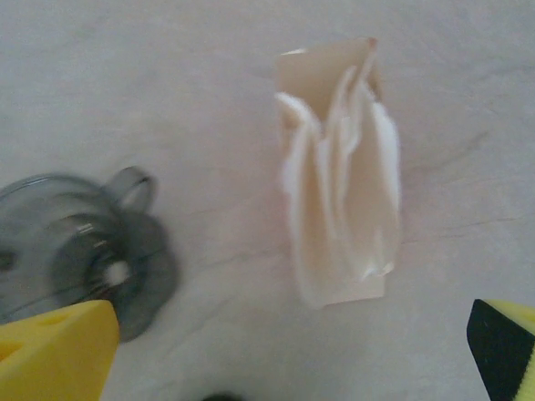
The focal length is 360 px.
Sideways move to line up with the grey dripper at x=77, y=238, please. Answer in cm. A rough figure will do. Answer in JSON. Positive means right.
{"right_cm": -14}
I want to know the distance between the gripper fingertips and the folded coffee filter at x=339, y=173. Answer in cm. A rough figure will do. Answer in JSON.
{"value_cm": 10}
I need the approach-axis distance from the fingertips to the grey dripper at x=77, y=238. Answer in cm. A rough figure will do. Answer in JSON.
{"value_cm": 13}
